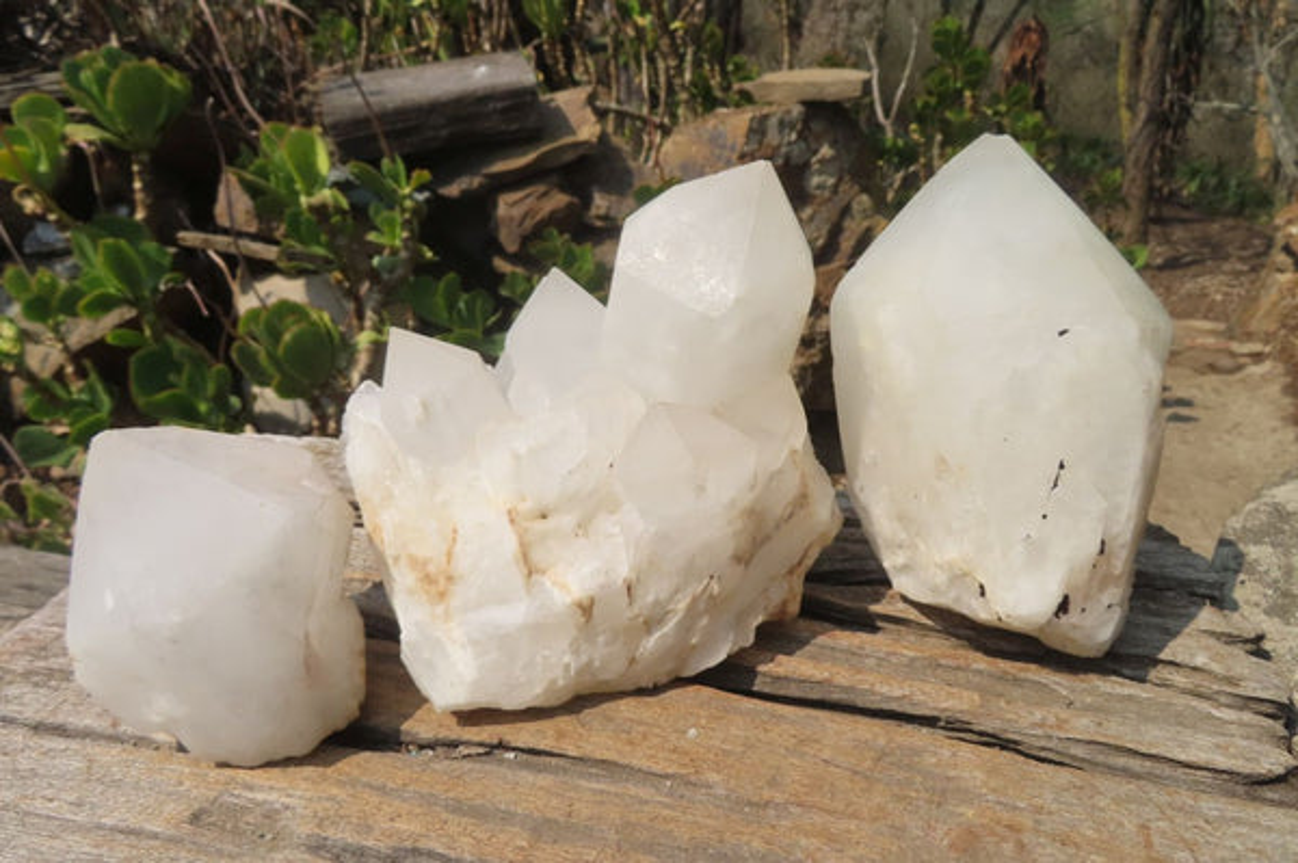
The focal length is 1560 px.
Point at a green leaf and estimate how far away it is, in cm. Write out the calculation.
Pixel: (143, 102)
Edge pixels: (128, 148), (156, 63)
Size in pixels = sqrt((156 - 128)^2 + (148 - 63)^2) = 89 px
Actual size: about 4.5 cm
Depth = focal length * actual size / size in pixels = 1560 * 4.5 / 89 = 78.9 cm
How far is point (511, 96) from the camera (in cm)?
92.1
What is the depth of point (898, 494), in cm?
53.8
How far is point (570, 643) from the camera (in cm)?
51.7
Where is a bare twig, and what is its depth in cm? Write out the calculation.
Pixel: (903, 81)
Edge pixels: (883, 133), (911, 18)
Size in pixels = sqrt((911 - 883)^2 + (133 - 18)^2) = 118 px
Actual size: about 10.7 cm
Depth = focal length * actual size / size in pixels = 1560 * 10.7 / 118 = 141.5 cm
